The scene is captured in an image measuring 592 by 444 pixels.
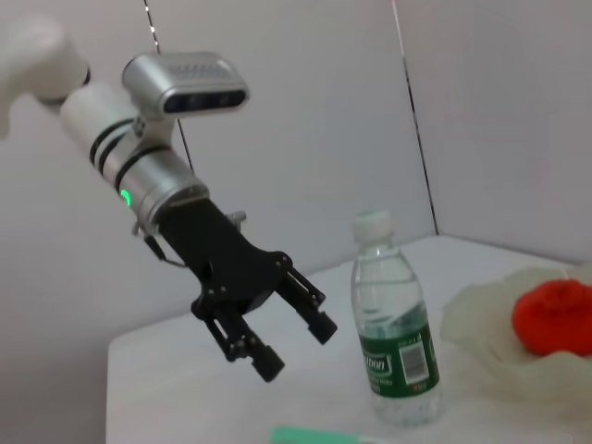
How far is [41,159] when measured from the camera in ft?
2.679

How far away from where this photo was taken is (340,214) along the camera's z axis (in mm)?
983

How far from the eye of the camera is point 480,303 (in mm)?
553

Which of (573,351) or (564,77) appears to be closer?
(573,351)

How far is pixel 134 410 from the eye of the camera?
0.606 meters

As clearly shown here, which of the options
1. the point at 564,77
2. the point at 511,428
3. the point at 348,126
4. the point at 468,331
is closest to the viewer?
the point at 511,428

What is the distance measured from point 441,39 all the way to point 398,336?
59.3cm

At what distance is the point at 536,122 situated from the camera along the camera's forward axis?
74.2 cm

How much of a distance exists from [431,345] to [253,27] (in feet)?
2.052

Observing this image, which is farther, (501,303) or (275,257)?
(501,303)

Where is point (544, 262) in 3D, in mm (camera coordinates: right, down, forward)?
(329, 53, 768)

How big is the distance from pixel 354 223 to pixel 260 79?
20.77 inches

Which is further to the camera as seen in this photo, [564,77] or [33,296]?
[33,296]

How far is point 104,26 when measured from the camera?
0.823 metres

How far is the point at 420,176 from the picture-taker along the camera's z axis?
1.018m

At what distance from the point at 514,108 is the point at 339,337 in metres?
0.395

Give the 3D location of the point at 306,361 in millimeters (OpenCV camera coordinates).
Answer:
(5, 155, 630)

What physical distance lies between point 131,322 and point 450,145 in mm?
588

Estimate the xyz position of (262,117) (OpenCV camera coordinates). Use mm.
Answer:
(-66, -173, 918)

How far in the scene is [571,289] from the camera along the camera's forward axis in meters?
0.500

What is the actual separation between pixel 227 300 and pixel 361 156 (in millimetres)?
616

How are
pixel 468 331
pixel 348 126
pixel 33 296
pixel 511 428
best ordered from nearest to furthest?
pixel 511 428
pixel 468 331
pixel 33 296
pixel 348 126

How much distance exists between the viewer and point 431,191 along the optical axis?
3.351 ft
